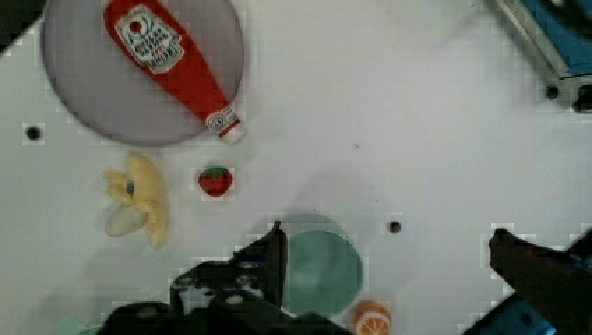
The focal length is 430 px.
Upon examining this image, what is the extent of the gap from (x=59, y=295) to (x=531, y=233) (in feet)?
1.998

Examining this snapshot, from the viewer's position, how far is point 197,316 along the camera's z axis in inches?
4.09

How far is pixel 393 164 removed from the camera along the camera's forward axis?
57.5 cm

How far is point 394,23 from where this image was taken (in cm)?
52.8

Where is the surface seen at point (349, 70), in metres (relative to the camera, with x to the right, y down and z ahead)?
(0.059, -0.116, 0.538)

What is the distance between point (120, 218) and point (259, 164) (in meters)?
0.185

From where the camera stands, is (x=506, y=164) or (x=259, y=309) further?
(x=506, y=164)

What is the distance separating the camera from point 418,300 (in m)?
0.551

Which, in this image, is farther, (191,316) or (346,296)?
(346,296)

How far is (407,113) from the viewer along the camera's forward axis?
1.849 ft

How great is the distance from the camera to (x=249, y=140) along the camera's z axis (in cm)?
55.4

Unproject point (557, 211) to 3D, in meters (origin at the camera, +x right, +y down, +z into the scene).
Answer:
(0.328, 0.063, 0.556)

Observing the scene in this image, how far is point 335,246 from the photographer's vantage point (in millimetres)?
552

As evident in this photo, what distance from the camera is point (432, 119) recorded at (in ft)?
1.886

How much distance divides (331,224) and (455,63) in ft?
0.853

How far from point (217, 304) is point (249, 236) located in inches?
18.43

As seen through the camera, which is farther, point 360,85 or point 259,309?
point 360,85

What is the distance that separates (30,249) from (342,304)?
1.326 ft

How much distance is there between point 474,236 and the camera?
0.563 m

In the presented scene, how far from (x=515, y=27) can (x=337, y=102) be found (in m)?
0.232

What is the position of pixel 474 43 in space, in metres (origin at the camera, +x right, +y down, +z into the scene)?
(0.215, -0.149, 0.542)
